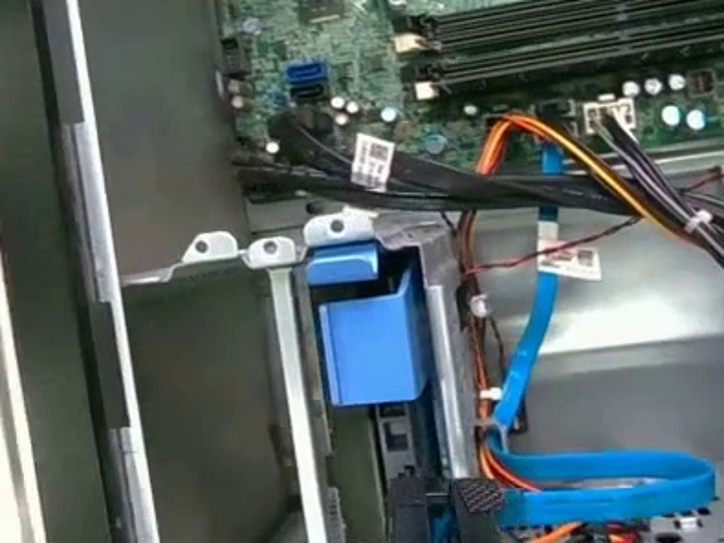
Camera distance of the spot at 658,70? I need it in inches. approx. 11.2 inches
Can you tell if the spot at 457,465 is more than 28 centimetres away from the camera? no
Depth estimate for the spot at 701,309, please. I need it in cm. approx. 31.1 centimetres
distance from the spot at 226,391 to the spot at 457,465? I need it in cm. approx. 12.9 centimetres
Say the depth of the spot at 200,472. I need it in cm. approx. 25.9 centimetres
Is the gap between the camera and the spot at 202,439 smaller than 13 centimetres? no
